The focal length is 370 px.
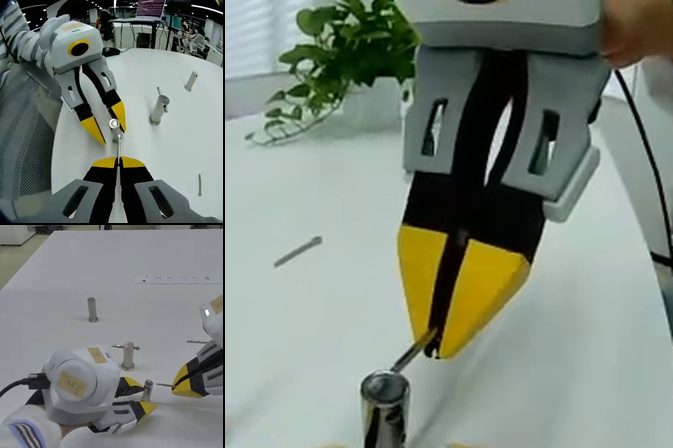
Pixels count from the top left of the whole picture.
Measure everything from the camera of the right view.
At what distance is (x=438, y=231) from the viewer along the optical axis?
5.35 inches

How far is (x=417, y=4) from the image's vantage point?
12.2 centimetres

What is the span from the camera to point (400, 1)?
12.3cm

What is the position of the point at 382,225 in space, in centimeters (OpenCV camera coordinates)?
(-6.1, 0.1, 34.0)

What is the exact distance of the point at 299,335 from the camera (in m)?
0.19

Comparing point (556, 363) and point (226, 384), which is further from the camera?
point (556, 363)

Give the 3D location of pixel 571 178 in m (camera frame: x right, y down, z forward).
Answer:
(0.043, -0.017, 0.125)

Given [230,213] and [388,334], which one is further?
[230,213]

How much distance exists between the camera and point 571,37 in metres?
0.12

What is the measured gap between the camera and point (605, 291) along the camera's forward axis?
10.85 inches

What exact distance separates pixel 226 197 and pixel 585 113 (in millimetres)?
407

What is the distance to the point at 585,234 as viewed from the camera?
381mm

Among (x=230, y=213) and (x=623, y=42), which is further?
(x=230, y=213)

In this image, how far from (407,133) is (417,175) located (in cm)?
2.1

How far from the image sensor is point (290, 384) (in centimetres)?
15.6

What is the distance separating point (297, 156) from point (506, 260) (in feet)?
1.78

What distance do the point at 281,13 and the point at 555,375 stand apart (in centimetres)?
352.3

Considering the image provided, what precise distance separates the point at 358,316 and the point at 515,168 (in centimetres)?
13.7

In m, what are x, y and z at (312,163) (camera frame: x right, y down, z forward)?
(-0.204, -0.099, 0.536)

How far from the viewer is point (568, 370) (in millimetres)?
190

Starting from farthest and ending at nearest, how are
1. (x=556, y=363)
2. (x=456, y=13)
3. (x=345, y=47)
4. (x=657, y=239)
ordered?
(x=657, y=239) > (x=345, y=47) > (x=556, y=363) > (x=456, y=13)

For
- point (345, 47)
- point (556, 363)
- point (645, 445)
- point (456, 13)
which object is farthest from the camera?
point (345, 47)

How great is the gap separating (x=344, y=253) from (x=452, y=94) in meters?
0.18
